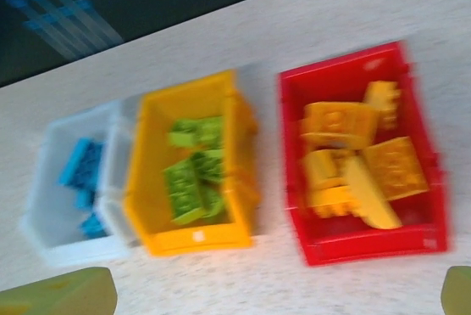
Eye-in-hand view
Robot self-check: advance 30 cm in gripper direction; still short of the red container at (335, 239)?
no
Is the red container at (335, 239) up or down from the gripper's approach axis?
down
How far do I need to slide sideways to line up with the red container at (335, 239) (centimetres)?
right: 5.0
